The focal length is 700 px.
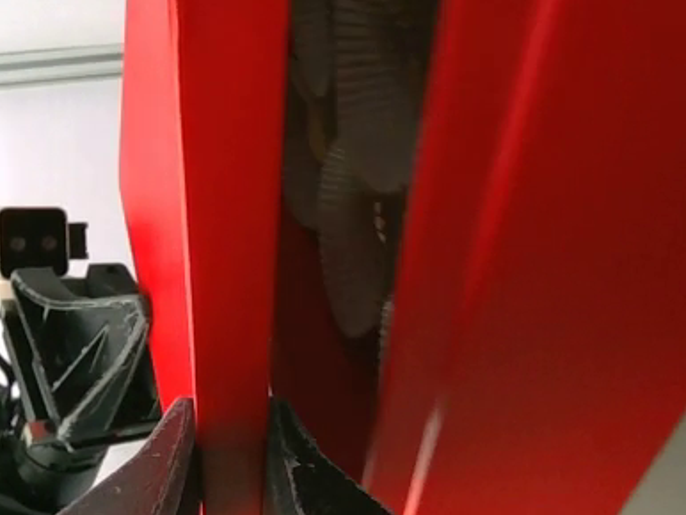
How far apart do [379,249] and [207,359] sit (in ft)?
0.440

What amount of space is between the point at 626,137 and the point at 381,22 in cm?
13.4

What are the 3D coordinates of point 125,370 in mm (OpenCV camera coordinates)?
(-94, 49, 290)

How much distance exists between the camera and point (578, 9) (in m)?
0.083

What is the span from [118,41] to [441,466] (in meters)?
0.787

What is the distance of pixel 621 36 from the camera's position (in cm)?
8.6

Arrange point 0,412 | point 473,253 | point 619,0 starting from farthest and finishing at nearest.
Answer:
1. point 0,412
2. point 473,253
3. point 619,0

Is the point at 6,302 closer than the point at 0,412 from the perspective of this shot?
Yes

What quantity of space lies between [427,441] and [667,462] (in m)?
0.057

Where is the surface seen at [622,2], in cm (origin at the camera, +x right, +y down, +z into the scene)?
(3.0, -2.8, 8.3)

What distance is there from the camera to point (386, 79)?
0.223m

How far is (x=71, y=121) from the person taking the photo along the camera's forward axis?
2.625 ft

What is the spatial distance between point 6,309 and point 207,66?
317mm

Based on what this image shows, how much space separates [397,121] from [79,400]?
202 millimetres

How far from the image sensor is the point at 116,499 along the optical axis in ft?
0.275

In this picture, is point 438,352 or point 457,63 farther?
point 438,352

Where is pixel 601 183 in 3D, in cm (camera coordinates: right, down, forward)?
(3.4, -1.0, 9.9)

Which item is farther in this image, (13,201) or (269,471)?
(13,201)

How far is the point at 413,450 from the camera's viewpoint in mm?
129

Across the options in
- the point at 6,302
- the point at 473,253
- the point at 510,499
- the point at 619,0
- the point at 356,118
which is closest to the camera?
the point at 619,0

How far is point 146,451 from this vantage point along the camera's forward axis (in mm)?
103

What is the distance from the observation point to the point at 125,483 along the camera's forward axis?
9.0cm

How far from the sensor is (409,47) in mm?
197
